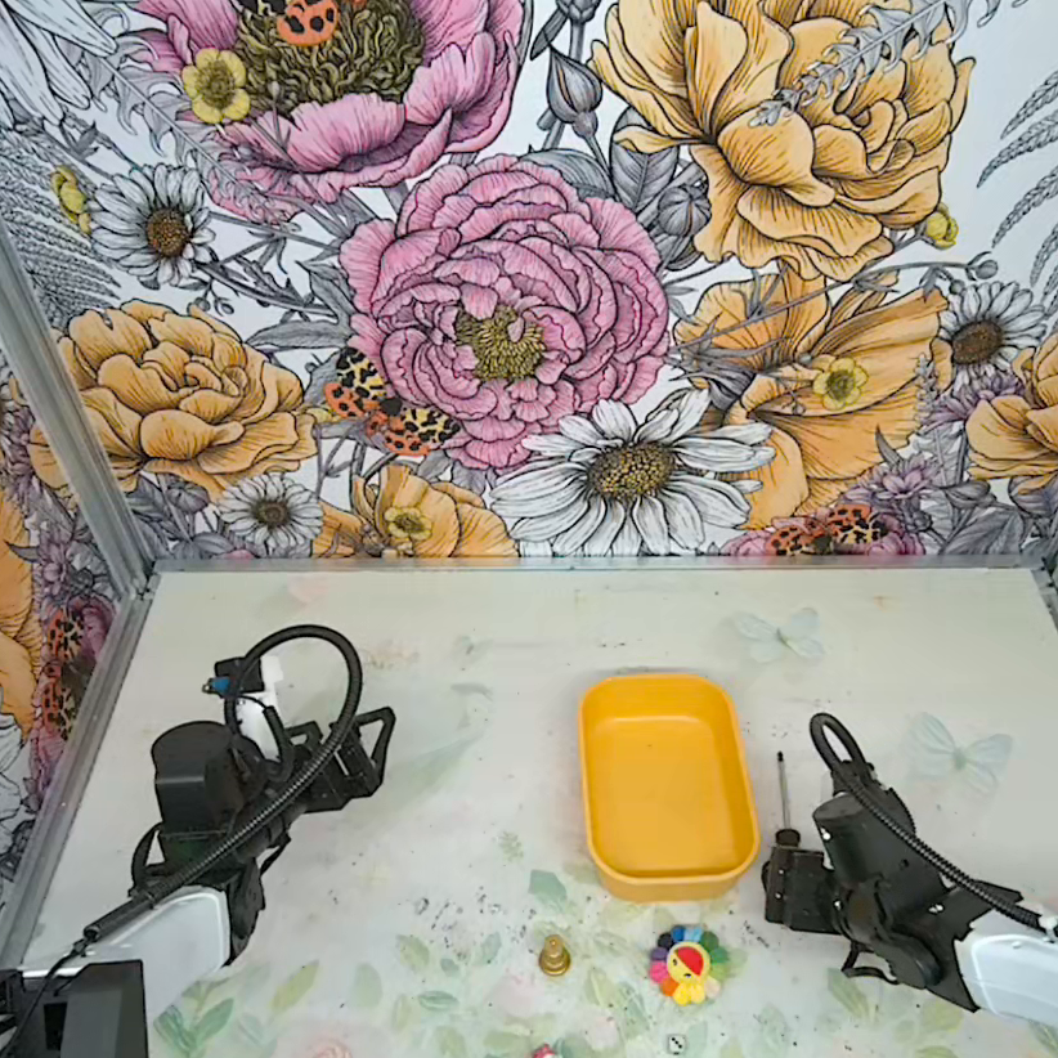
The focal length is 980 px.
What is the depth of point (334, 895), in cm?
95.4
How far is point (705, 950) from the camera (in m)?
0.897
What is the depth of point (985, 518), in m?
1.237
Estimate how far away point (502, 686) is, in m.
1.111
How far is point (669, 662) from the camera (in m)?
1.145
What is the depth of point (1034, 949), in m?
0.591
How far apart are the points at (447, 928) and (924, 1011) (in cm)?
44.4
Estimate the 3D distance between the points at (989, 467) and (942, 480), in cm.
5.4
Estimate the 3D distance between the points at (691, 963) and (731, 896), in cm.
9.1
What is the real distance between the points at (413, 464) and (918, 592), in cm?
64.4
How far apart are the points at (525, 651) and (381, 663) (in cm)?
16.9
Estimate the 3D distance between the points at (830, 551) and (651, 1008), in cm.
66.1
